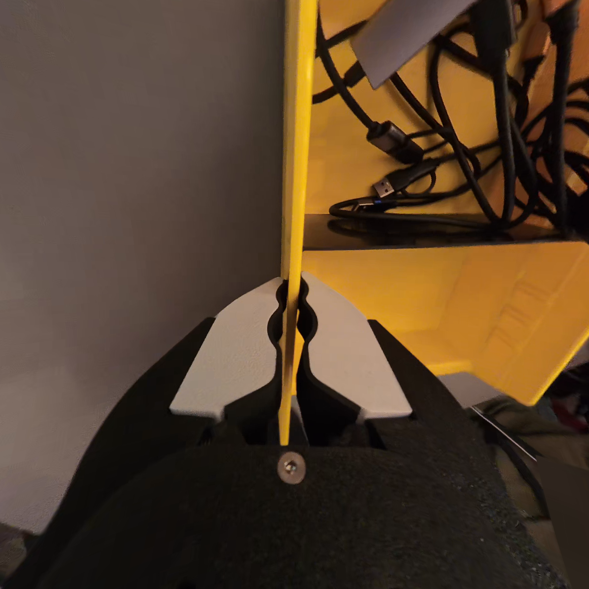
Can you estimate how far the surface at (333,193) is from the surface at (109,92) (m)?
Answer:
roughly 0.147 m
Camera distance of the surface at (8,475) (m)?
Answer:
roughly 0.270 m
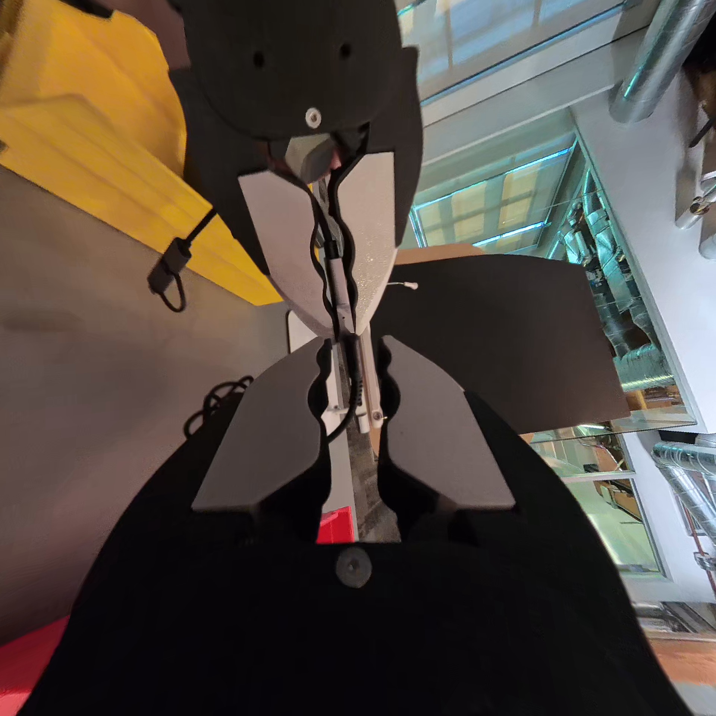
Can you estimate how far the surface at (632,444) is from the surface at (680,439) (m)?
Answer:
roughly 0.480 m
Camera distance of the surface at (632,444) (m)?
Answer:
roughly 3.166 m
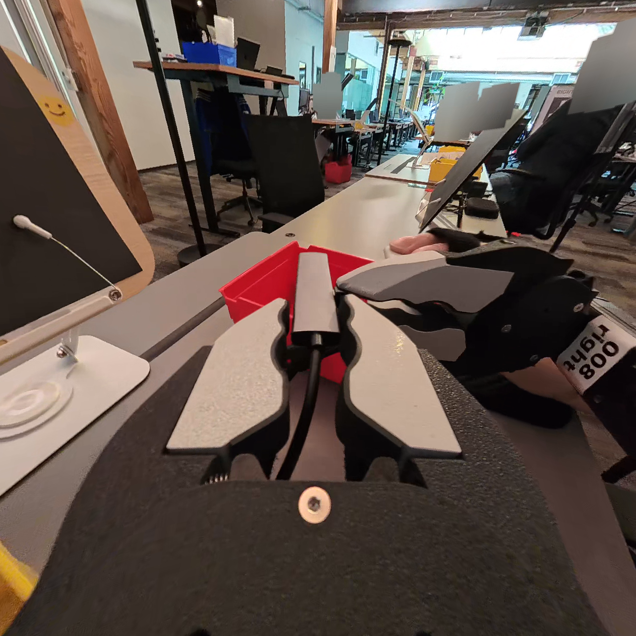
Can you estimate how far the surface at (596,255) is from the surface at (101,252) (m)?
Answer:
roughly 3.854 m
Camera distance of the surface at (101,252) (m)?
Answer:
roughly 0.287 m
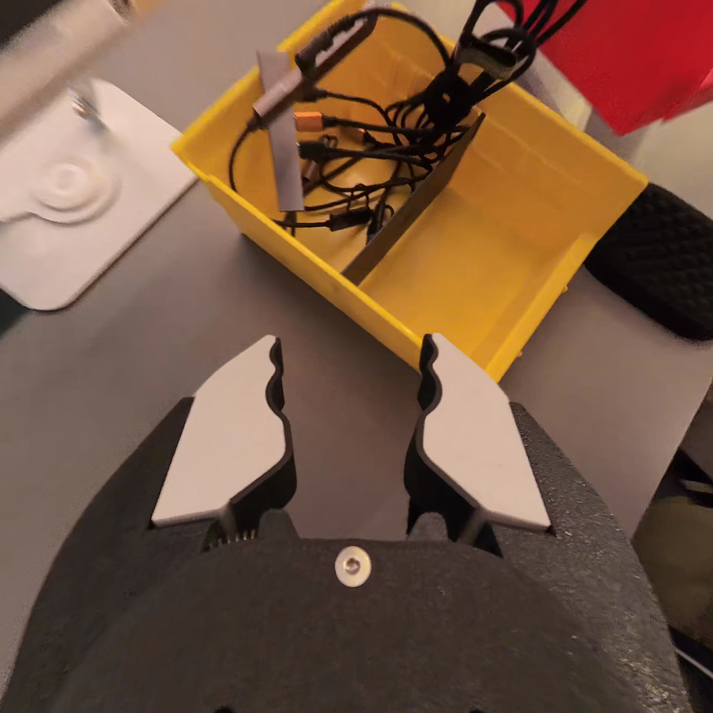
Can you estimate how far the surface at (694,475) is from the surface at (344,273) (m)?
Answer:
roughly 0.593 m
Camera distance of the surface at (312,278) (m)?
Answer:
roughly 0.256 m
